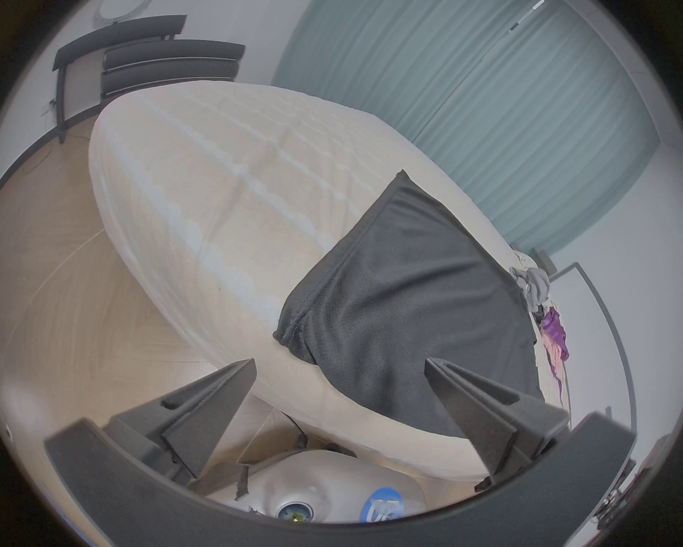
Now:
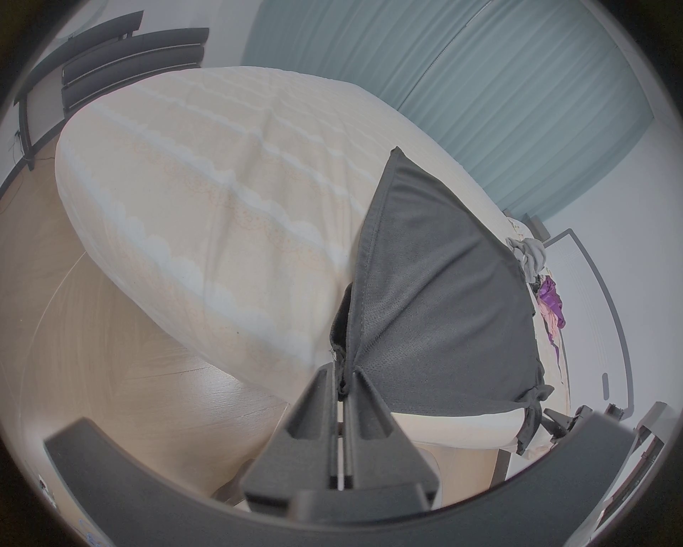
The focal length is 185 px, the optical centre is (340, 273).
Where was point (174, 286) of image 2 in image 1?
[180, 244]
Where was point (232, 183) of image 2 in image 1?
[246, 175]
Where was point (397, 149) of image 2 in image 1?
[403, 172]
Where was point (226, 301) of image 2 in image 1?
[221, 261]
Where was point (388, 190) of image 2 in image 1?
[386, 202]
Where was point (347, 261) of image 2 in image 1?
[335, 250]
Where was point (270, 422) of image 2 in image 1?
[250, 429]
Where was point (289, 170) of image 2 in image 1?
[296, 173]
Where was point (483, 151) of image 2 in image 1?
[492, 184]
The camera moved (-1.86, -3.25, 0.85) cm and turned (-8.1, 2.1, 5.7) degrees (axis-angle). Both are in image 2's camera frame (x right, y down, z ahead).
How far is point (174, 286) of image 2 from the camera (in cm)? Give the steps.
Same point in image 1: (180, 244)
Lens distortion: too large to triangulate
Depth by eye ≈ 9.2 cm
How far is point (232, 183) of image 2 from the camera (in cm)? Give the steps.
Same point in image 1: (246, 175)
Lens distortion: too large to triangulate
Depth by eye ≈ 12.8 cm
